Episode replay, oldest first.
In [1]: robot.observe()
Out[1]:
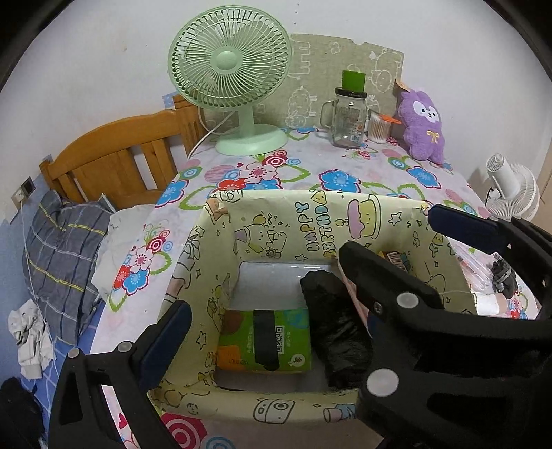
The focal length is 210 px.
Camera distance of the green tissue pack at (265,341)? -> approx. 15.0 centimetres
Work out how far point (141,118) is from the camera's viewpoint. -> approx. 46.4 centimetres
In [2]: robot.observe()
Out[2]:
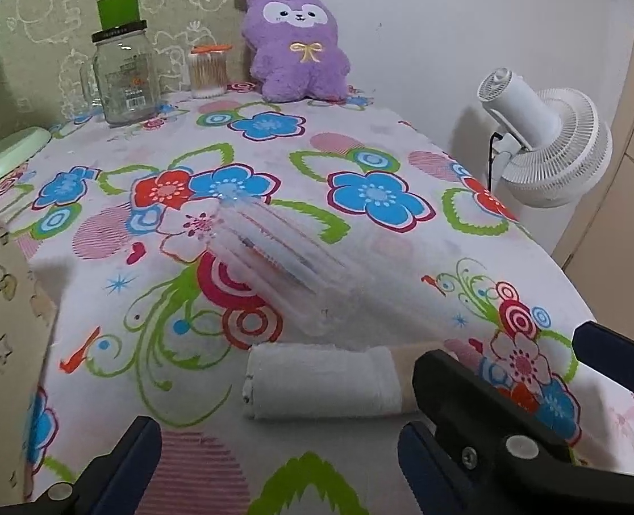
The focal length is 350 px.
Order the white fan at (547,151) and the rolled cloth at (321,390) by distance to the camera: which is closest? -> the rolled cloth
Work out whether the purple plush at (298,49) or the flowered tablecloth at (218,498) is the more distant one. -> the purple plush
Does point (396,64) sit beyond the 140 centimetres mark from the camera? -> no
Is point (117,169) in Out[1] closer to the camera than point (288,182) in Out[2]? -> no
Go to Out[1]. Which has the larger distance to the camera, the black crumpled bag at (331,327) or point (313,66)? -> point (313,66)
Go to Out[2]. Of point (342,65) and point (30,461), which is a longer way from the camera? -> point (342,65)
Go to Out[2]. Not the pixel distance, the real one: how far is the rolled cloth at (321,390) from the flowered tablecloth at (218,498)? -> approx. 5.9 centimetres
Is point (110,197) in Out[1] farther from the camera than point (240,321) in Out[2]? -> yes
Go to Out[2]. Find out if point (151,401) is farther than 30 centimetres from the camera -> no
